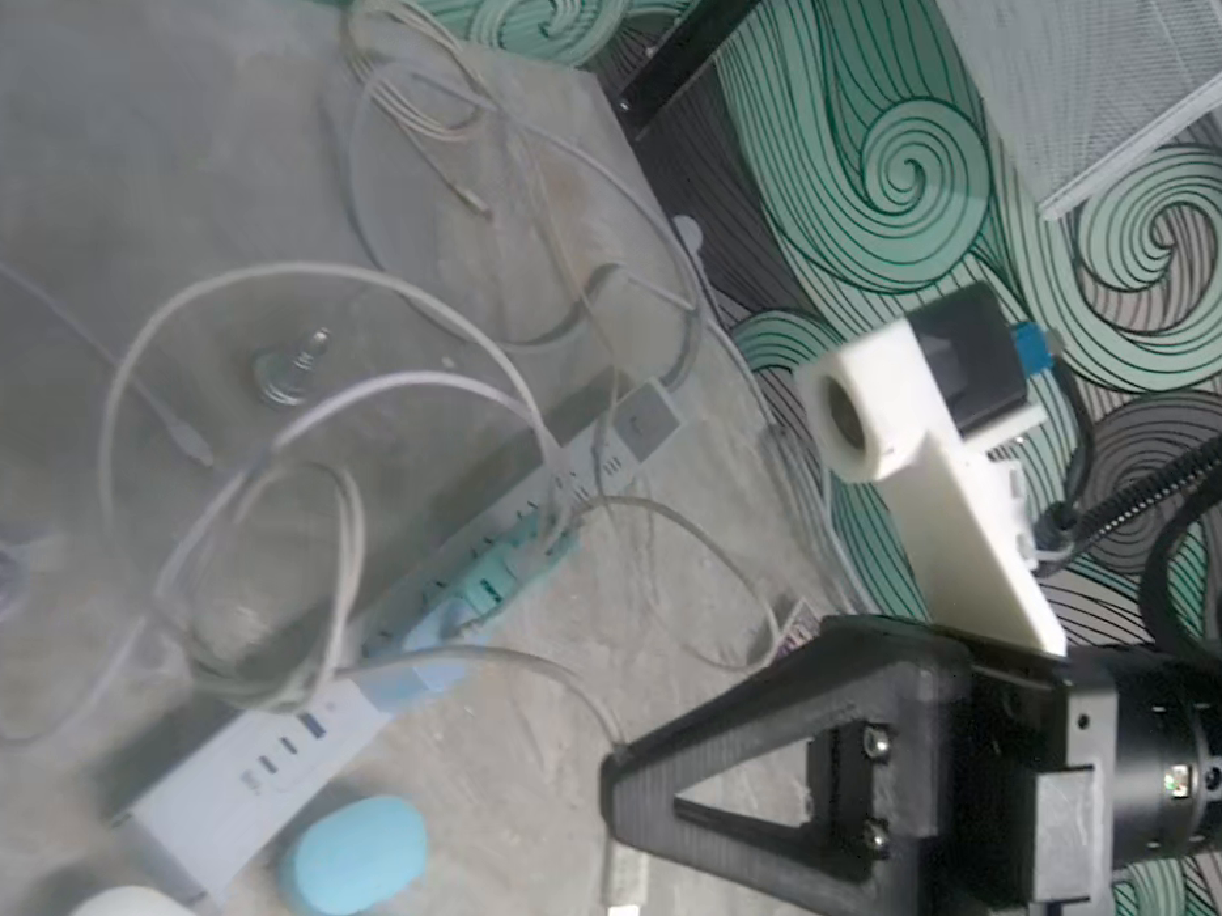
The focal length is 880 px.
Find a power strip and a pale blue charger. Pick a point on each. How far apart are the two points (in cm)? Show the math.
Power strip: at (221, 806), depth ≈ 34.0 cm
Pale blue charger: at (352, 865), depth ≈ 37.3 cm
Offset across the image ≈ 4.8 cm
Depth offset = 37.3 - 34.0 = 3.3 cm
Distance = sqrt(offset across the image^2 + depth offset^2) = sqrt(4.8^2 + 3.3^2) = 5.8 cm
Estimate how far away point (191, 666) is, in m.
0.38
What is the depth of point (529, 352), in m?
0.60
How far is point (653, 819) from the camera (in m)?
0.20
